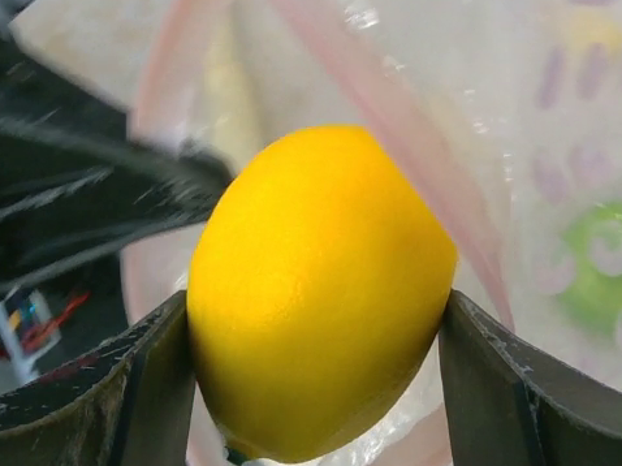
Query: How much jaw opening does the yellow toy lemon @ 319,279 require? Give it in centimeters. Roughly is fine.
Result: 6 cm.
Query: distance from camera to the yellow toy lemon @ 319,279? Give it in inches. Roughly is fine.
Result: 4 in.
